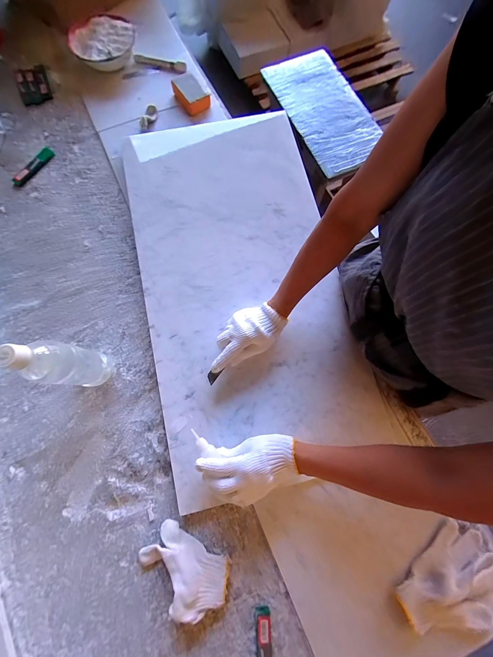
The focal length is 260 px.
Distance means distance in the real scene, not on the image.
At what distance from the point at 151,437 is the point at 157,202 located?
48.4cm

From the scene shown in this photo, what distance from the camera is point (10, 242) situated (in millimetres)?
585

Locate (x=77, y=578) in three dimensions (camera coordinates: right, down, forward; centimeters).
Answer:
(-28.2, 41.7, 43.9)

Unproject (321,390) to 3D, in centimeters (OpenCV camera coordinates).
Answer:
(14.2, 11.8, 49.9)

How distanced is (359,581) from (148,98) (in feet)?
3.61

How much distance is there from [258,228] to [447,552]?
2.220 feet

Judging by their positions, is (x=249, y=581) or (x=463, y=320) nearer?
(x=463, y=320)

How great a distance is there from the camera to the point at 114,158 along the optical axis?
61.9 cm

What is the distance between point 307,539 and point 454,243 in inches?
19.73

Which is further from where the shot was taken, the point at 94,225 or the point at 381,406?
the point at 94,225

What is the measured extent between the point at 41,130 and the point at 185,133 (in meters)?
0.37

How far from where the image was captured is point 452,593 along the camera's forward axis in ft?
1.38

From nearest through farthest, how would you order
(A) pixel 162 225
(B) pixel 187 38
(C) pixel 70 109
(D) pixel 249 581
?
(D) pixel 249 581
(A) pixel 162 225
(C) pixel 70 109
(B) pixel 187 38

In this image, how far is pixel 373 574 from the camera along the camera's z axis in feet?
1.43

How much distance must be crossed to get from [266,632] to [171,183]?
33.19 inches

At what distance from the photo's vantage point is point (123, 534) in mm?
454

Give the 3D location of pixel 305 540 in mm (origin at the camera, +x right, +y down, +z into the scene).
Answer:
(102, 366, 456)

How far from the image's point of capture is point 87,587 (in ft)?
1.43

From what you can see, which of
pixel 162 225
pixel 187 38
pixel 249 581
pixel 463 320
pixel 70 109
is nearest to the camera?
pixel 463 320

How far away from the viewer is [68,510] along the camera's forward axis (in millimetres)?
462

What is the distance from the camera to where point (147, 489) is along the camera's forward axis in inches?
18.52

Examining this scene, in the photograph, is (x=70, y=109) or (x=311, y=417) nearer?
(x=311, y=417)

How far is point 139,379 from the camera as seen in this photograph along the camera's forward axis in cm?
51.6
